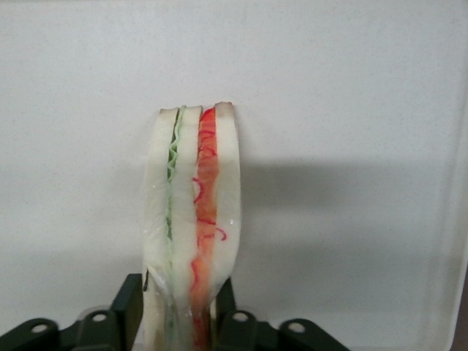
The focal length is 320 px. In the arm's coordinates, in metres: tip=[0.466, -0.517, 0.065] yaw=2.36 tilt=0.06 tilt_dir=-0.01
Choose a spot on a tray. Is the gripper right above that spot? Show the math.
Tray: pixel (343, 76)
Spot straight below the gripper: (180, 290)
Gap right in the picture ~ 0.096 m
Gap up in the picture ~ 0.109 m
Picture right, in the arm's axes = (cos(yaw), sin(yaw)) = (cos(2.36), sin(2.36)) = (-0.710, 0.704)
Picture up, in the arm's axes = (-sin(yaw), cos(yaw)) = (-0.704, -0.710)
Move = gap right * picture right + gap up * picture up = 0.096 * (-0.710, 0.704) + 0.109 * (-0.704, -0.710) = (-0.145, -0.010) m
Target = tip + move = (0.466, -0.517) + (-0.145, -0.010) = (0.321, -0.527) m
Length of the move = sqrt((-0.145)**2 + (-0.010)**2) = 0.145 m
Lined up (within 0.02 m)? 0.145 >= 0.02, so no
